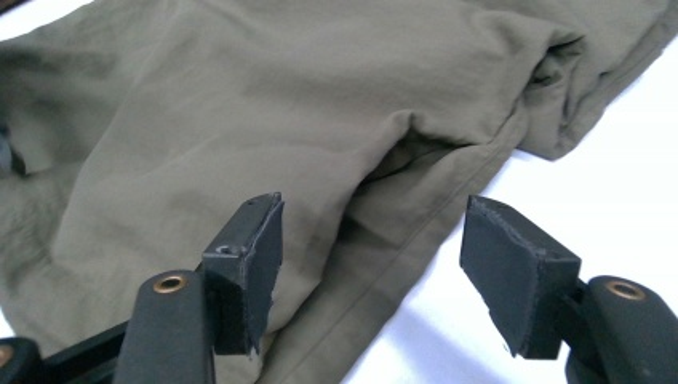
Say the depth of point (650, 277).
roughly 5.0 inches
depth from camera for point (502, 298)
roughly 3.1 inches
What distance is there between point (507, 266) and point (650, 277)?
roughly 3.7 inches
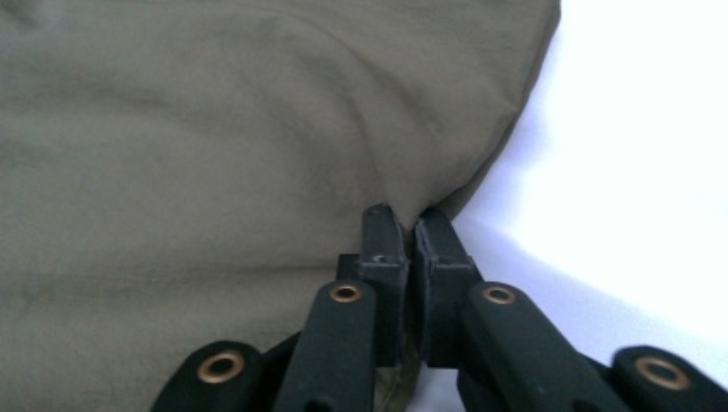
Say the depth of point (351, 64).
roughly 5.1 inches
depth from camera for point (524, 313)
roughly 2.6 inches
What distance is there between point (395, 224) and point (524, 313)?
roughly 1.5 inches
